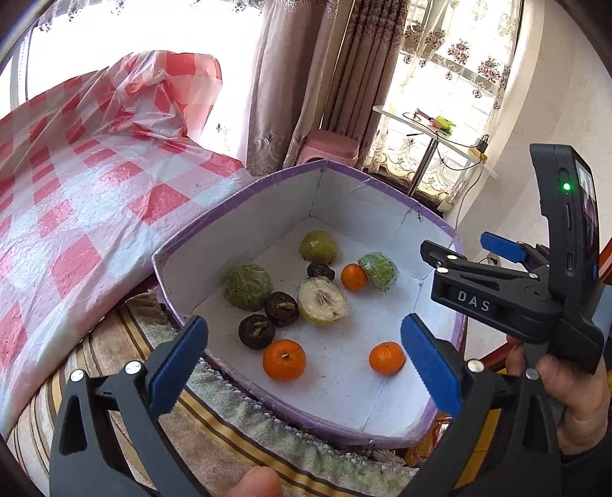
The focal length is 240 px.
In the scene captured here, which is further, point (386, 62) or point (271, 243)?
point (386, 62)

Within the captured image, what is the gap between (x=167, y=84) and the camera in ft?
0.865

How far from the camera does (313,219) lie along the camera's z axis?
0.419 metres

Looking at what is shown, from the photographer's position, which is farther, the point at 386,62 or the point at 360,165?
the point at 360,165

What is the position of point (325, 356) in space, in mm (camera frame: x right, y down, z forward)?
(24, 122, 254)

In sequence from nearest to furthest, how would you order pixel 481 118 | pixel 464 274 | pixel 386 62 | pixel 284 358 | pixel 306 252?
pixel 464 274 → pixel 284 358 → pixel 306 252 → pixel 386 62 → pixel 481 118

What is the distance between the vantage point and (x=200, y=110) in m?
0.347

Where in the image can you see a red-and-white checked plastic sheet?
[96,191]

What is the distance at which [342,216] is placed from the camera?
15.65 inches

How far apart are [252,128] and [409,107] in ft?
4.020

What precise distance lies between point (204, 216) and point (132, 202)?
97 mm

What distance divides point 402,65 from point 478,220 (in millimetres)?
1083

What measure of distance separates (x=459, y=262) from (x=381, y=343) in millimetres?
156

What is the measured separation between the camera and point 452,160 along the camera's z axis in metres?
1.438

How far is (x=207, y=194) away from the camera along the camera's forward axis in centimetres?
23.5

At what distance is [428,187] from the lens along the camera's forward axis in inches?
63.75

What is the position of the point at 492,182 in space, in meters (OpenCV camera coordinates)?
(1.000, -0.368, 0.924)

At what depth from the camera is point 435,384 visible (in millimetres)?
67
